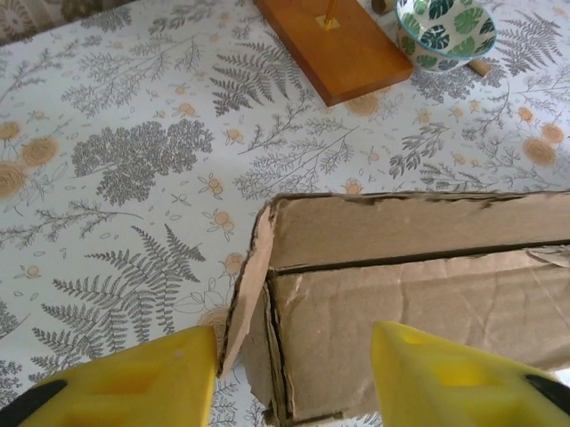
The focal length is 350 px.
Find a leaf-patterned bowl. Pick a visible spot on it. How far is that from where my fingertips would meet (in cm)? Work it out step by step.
Where the fingertips would meet: pixel (294, 340), depth ≈ 9.4 cm
Leaf-patterned bowl: pixel (442, 33), depth ≈ 44.5 cm
Forward = object depth - fingertip depth = 44.5 - 9.4 = 35.1 cm
Right of the fingertips ≈ 19.8 cm
Down from the fingertips ≈ -26.9 cm
Total distance = sqrt(forward^2 + right^2 + down^2) = sqrt(35.1^2 + 19.8^2 + (-26.9)^2) = 48.5 cm
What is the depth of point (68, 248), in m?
0.288
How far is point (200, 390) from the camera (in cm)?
8.2
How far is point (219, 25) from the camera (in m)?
0.421
